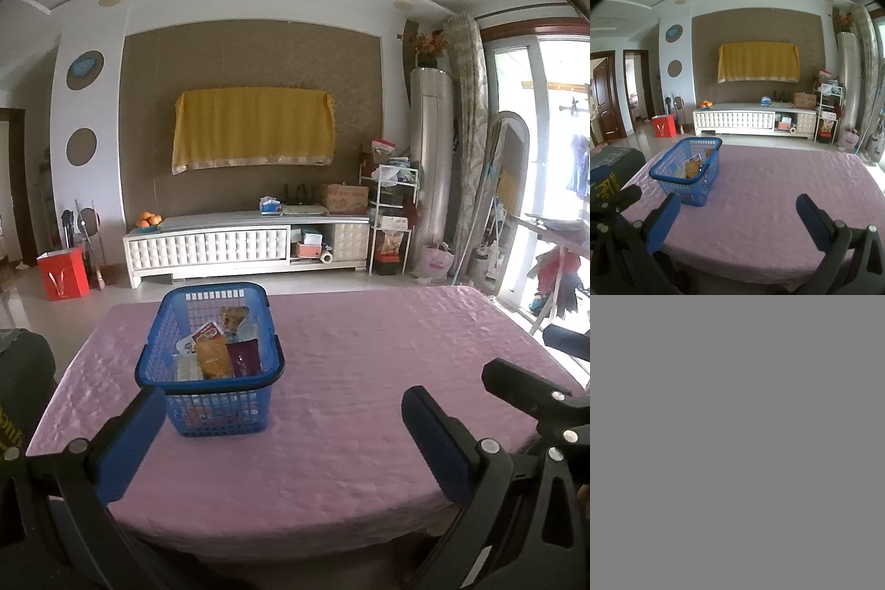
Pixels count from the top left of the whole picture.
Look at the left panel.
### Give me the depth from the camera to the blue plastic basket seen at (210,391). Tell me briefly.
274 mm or so.

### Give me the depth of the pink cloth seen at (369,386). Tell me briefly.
451 mm or so.

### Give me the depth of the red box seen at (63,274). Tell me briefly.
1473 mm or so.

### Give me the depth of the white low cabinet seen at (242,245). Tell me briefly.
1801 mm or so.

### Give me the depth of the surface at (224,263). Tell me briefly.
1826 mm or so.

